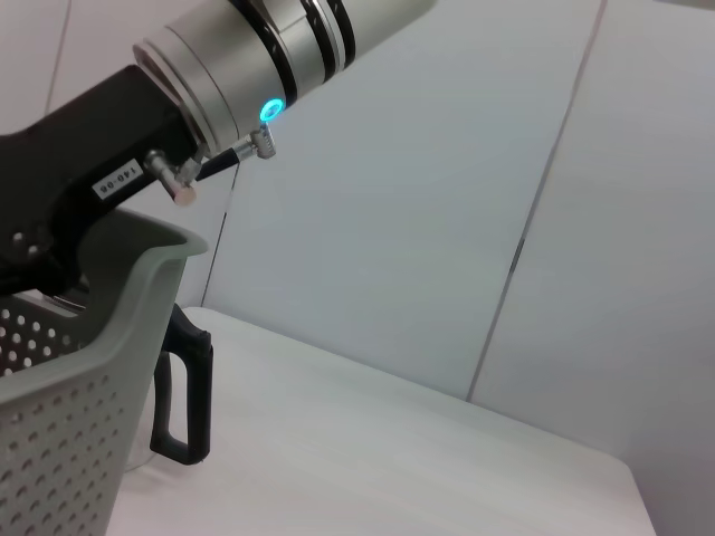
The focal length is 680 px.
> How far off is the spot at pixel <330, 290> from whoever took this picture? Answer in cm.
approximately 92.2 cm
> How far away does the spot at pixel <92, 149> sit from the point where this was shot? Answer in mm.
approximately 268 mm
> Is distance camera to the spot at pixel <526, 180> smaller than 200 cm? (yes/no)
yes
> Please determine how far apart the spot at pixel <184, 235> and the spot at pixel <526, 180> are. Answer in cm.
approximately 60.5 cm
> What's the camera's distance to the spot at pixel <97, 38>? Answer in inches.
approximately 23.7 in
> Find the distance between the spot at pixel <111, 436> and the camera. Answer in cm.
approximately 29.2 cm
